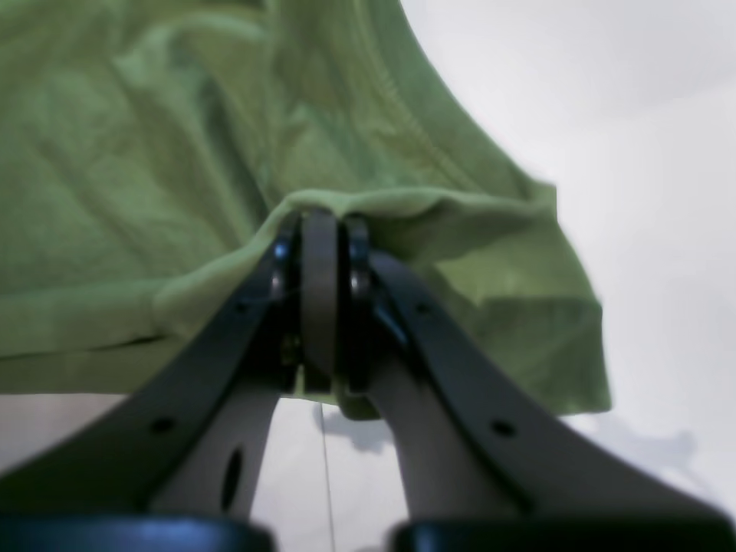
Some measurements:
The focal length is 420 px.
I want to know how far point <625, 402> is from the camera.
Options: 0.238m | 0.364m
0.238m
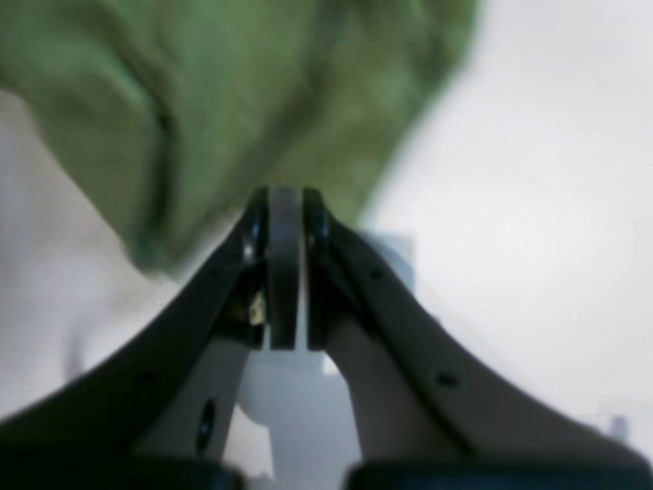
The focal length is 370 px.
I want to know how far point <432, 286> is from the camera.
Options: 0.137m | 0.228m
0.137m
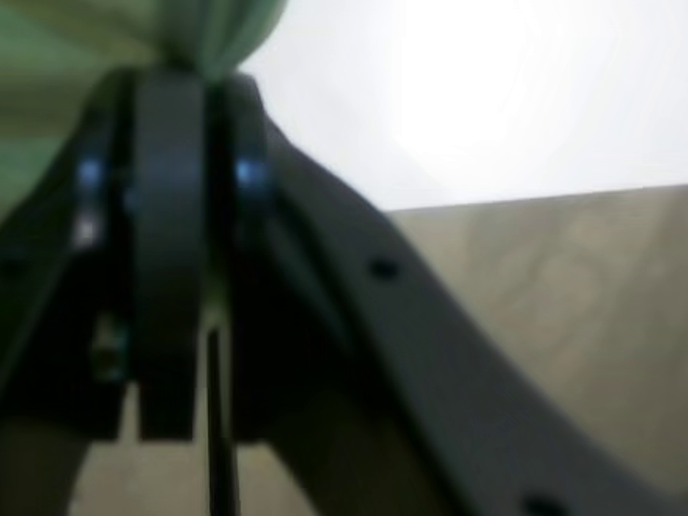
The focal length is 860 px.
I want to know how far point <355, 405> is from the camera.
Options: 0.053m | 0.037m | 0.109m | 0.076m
0.076m
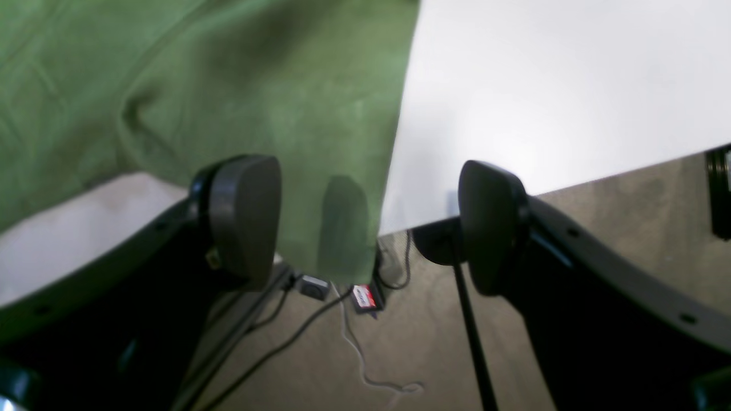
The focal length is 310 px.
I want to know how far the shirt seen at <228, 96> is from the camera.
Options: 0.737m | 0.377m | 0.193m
0.193m
